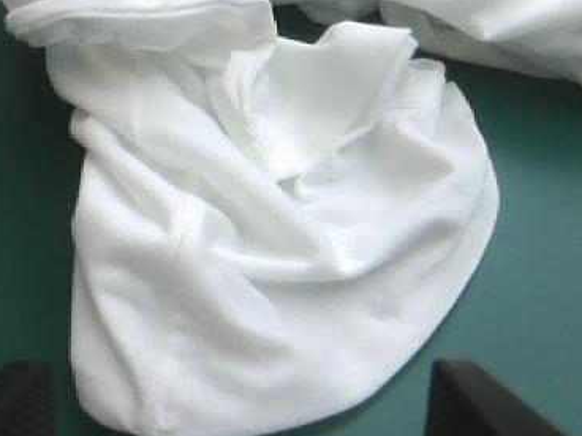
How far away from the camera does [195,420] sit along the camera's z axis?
7.80 inches

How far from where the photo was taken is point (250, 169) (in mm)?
232

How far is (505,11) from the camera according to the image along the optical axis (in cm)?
27.6

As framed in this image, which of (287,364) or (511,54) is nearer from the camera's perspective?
(287,364)

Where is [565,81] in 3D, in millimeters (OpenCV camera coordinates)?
(102, -51, 301)

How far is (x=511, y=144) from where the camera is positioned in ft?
0.923

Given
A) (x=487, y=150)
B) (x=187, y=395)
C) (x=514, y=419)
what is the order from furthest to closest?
(x=487, y=150) > (x=187, y=395) > (x=514, y=419)

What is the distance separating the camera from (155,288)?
0.213 meters

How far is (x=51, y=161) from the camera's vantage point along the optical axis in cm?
27.3

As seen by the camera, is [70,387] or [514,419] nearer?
[514,419]

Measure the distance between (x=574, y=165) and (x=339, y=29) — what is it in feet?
0.305

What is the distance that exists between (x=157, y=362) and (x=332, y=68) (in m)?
0.119

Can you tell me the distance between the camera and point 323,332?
22.1 cm

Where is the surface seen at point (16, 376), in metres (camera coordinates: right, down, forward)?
(-0.038, 0.022, 0.106)

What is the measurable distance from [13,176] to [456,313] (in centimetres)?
15.6

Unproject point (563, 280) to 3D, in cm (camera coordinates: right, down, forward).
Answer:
(8.3, 1.9, 24.7)

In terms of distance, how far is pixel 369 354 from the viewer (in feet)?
0.721

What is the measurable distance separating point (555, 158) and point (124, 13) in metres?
0.154

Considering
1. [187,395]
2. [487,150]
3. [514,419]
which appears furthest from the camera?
[487,150]

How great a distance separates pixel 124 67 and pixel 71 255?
63mm

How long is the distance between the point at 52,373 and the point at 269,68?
120mm

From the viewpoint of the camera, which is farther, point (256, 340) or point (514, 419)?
point (256, 340)

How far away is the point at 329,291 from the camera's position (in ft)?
0.744
